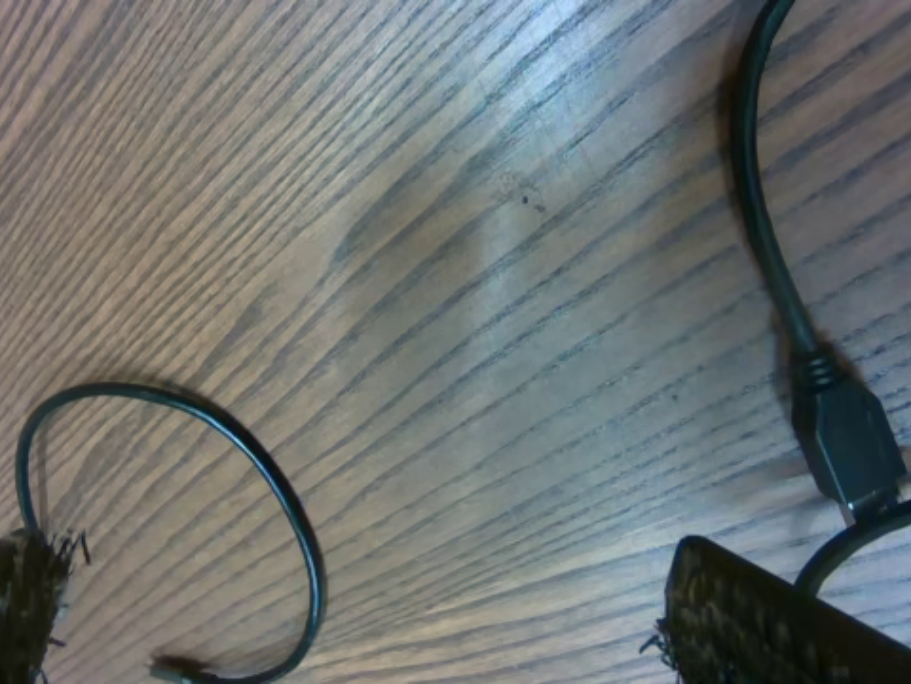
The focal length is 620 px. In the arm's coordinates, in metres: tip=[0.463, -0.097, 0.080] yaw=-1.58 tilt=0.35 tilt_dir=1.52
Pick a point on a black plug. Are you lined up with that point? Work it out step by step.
Black plug: at (839, 420)
Where the gripper would land: (481, 350)
Error right in the picture ≈ 0.080 m
Error up in the picture ≈ 0.002 m
Picture right, in the arm's axes = (cos(yaw), sin(yaw)) = (cos(-1.58), sin(-1.58)) = (-0.009, -1.000)
Picture up, in the arm's axes = (-sin(yaw), cos(yaw)) = (1.000, -0.009)
Move = error right × picture right + error up × picture up = 0.080 × (-0.009, -1.000) + 0.002 × (1.000, -0.009) = (0.001, -0.080) m
Target = tip + move = (0.463, -0.097) + (0.001, -0.080) = (0.464, -0.177) m
Length of the move = √(0.001² + (-0.080)²) = 0.080 m
Lined up (within 0.02 m)? 0.080 ≥ 0.02, so no
